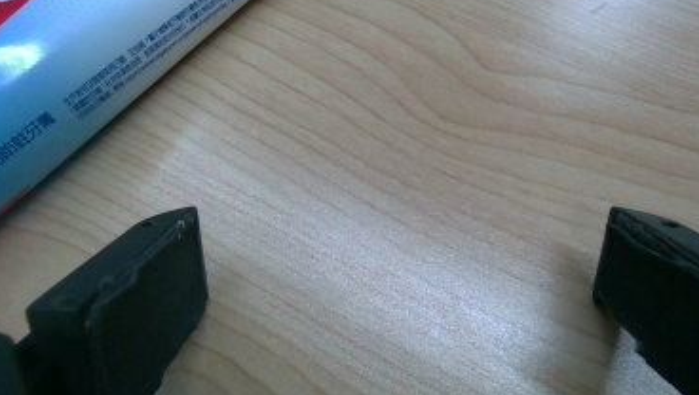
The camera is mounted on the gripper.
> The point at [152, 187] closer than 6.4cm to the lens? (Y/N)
N
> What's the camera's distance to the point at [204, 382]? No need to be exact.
9cm
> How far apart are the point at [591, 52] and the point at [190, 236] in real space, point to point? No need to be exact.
13cm
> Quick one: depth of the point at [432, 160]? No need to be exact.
11cm
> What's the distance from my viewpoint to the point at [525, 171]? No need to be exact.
11cm
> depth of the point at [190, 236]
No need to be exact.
8cm
